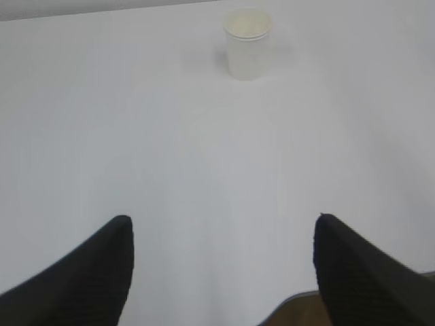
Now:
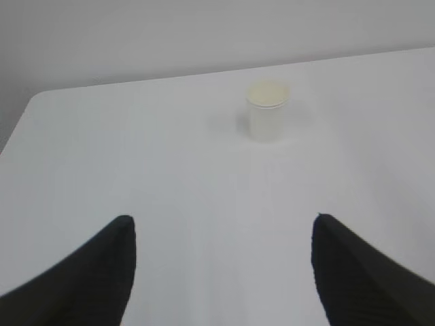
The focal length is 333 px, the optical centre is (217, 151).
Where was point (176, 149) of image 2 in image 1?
[149, 86]
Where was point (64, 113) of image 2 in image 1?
[23, 47]
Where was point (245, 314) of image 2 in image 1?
[222, 249]
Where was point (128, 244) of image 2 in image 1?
on the gripper
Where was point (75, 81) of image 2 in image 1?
[34, 12]
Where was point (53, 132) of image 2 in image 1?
[12, 67]
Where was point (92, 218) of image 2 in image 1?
[61, 159]
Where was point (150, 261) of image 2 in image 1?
[125, 202]
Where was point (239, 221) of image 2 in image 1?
[217, 160]
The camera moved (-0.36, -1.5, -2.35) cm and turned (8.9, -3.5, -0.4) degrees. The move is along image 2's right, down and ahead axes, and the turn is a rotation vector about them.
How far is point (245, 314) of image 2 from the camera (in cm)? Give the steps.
Same point in image 1: (222, 249)
Lens distortion: small
Corrected for the turn = (222, 249) rotated by (-8.9, 3.5, 0.4) degrees = (242, 309)
Parallax in y = 309 − 314 = -5 px, too small to triangulate
Estimated depth ≈ 35.6 cm
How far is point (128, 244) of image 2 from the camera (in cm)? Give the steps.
Same point in image 1: it moves with the camera, so can't triangulate
Estimated depth ≈ 11.1 cm
